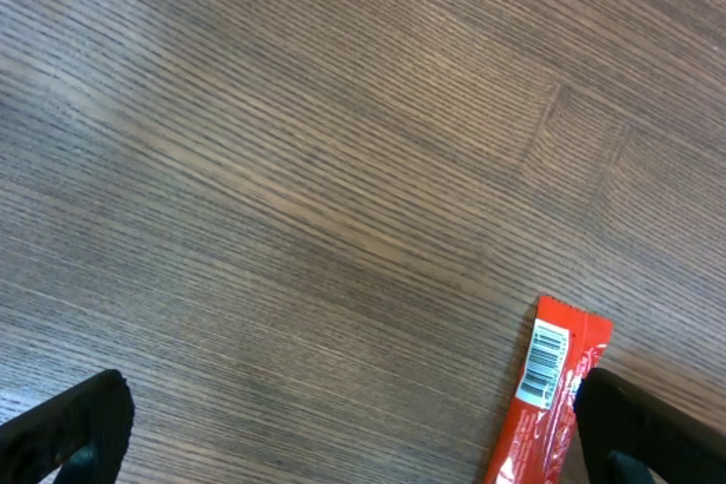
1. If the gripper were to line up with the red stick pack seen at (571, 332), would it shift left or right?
right
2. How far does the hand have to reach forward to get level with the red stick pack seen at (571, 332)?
75 mm
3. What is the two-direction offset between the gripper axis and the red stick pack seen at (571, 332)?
right by 88 mm; down by 43 mm
